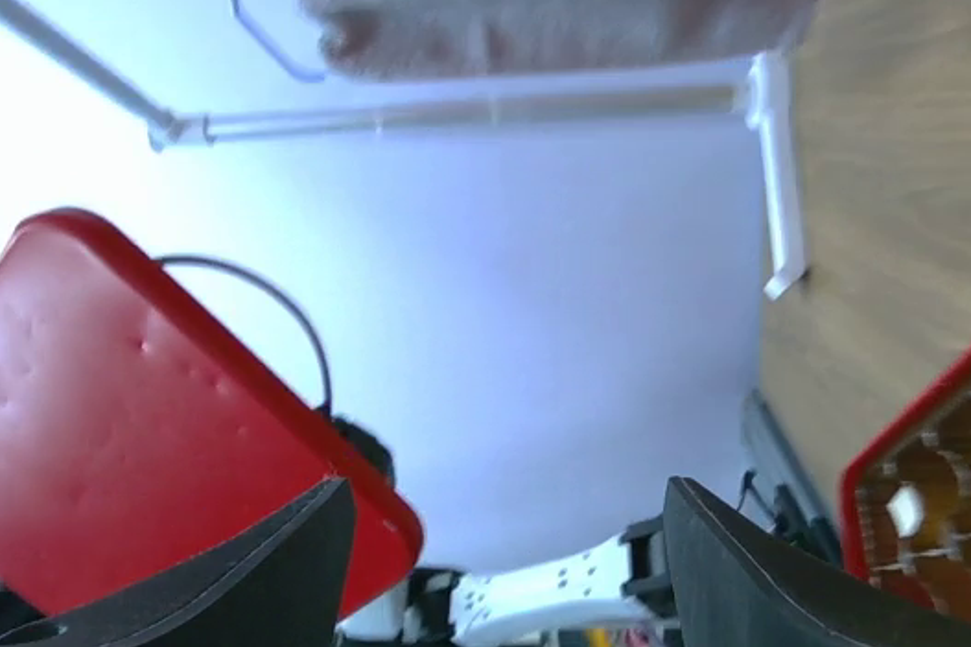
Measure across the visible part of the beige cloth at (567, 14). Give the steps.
Real span ≈ 23.7 cm
Endpoints: (310, 14), (811, 14)
Apparent span = 811 - 310 = 501 px
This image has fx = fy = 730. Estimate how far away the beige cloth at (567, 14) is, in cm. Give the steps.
Depth = focal length · real span / apparent span = 730 · 23.7 / 501 = 34.5 cm
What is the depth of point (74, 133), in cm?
79.8
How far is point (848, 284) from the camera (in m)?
0.495
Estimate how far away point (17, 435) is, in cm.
27.8
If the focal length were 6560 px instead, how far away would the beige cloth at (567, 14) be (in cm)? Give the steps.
Depth = focal length · real span / apparent span = 6560 · 23.7 / 501 = 310.3 cm
